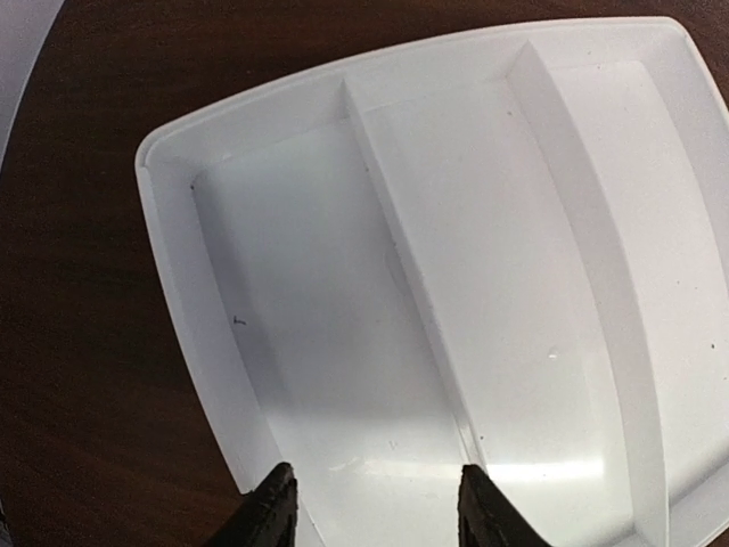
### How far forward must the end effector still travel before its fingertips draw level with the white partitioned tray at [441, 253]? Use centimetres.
8.5

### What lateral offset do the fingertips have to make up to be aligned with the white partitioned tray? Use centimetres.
right by 2.5

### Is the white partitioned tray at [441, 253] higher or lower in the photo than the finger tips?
higher

